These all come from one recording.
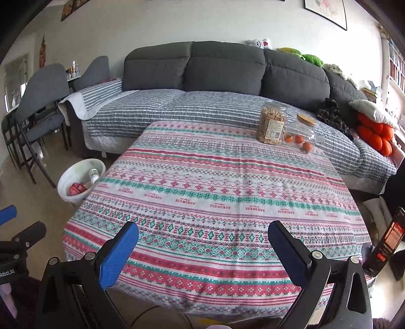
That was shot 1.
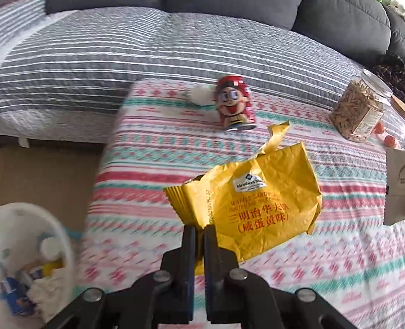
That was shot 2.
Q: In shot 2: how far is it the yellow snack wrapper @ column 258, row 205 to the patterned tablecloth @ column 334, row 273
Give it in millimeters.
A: ~191 mm
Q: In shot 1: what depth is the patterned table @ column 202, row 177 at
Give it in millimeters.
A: ~375 mm
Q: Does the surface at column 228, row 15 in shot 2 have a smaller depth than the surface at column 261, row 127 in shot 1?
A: No
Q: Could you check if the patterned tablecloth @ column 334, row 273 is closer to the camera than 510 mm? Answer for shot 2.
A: Yes
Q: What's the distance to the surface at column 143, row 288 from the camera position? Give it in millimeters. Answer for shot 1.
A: ~175 mm
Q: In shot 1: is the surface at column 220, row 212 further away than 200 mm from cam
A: Yes
